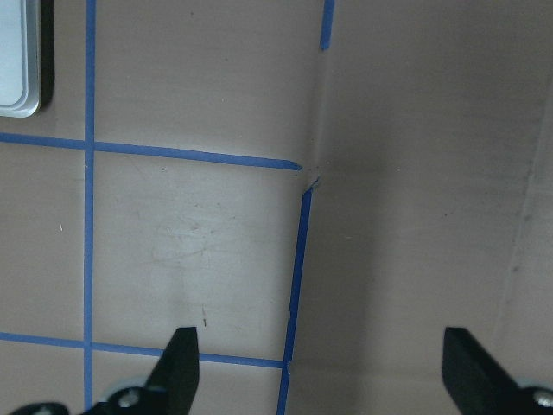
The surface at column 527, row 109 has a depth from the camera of 42.1 cm.
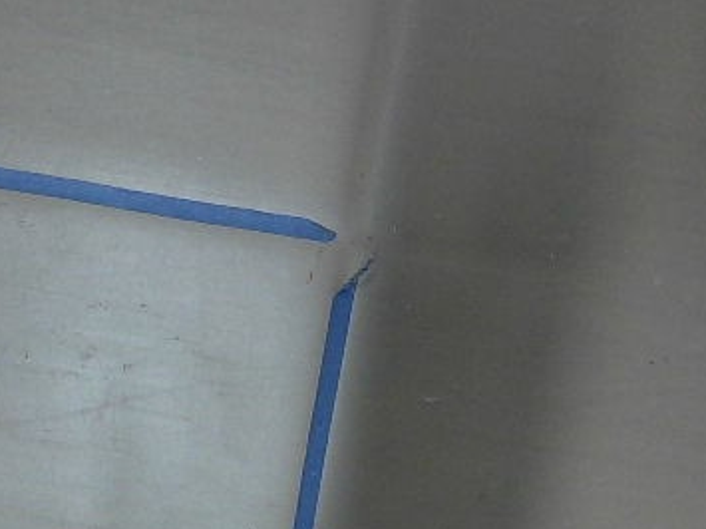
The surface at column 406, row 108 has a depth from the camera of 43.5 cm.
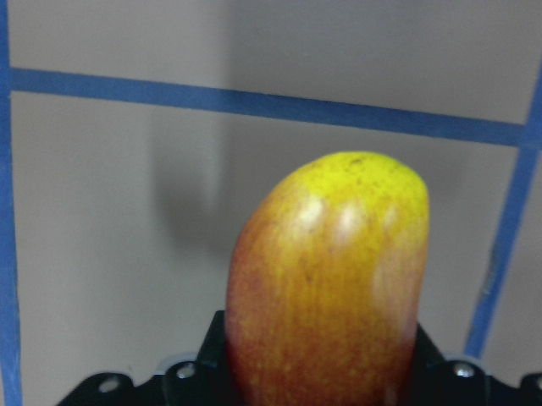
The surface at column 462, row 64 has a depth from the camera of 17.4 cm.
